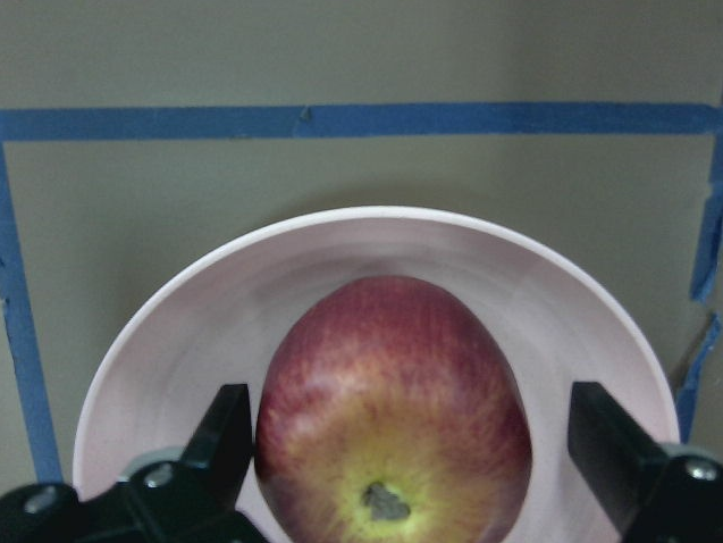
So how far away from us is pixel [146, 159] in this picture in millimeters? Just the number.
169

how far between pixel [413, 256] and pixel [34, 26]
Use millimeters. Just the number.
132

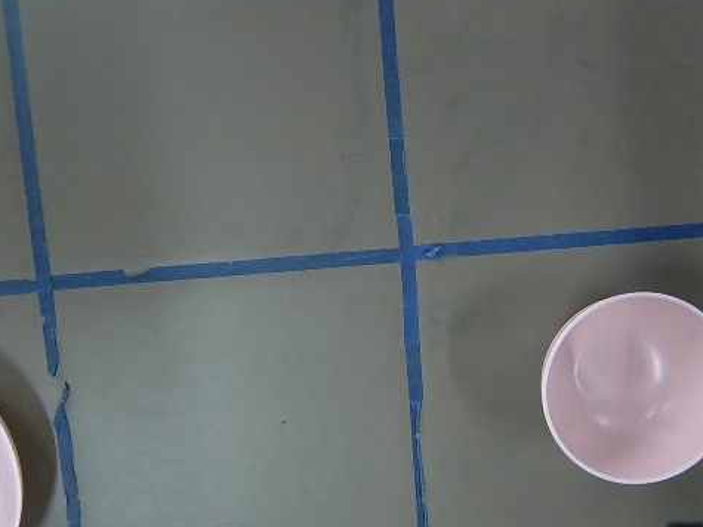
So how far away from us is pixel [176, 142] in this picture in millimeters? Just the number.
459

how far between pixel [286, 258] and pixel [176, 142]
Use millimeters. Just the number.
102

